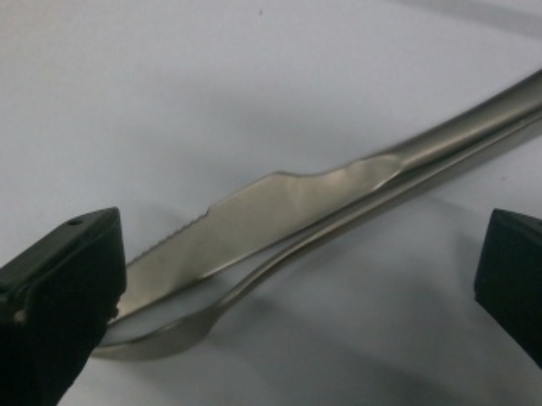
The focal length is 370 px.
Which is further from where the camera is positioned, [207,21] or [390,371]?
[207,21]

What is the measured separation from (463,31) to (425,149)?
0.053m

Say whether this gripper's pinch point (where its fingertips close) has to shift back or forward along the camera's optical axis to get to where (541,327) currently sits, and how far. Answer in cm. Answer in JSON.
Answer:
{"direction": "back", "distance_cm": 3.9}

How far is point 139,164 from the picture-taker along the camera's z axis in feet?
0.425

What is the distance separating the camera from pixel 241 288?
4.58 inches

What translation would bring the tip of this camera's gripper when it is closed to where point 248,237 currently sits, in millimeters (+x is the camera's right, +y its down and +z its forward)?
(-13, 5, 5)

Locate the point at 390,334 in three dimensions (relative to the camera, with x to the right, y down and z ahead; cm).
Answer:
(3.6, 3.9, 11.0)

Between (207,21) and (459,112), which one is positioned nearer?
(459,112)

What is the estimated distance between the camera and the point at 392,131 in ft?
0.411

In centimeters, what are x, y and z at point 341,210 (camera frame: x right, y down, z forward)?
(2.2, 0.2, 11.7)

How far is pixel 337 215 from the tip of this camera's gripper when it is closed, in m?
0.016

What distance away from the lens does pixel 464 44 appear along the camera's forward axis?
134mm

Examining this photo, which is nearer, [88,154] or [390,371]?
[390,371]

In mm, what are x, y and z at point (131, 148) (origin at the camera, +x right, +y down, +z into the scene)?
(-51, -20, 132)

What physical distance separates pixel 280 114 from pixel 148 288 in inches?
2.92

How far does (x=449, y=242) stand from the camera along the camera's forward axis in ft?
0.371

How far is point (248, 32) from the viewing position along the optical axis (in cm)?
14.3

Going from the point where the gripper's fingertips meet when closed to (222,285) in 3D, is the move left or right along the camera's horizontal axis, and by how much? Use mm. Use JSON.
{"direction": "left", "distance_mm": 21}

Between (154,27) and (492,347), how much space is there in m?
0.164

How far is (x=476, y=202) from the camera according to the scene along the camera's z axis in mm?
116

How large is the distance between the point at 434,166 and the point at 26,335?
11.4 cm

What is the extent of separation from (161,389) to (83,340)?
0.054 m

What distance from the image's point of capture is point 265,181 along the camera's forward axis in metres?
0.123

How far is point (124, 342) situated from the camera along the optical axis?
0.115m

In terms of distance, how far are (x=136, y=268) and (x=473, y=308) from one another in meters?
0.104
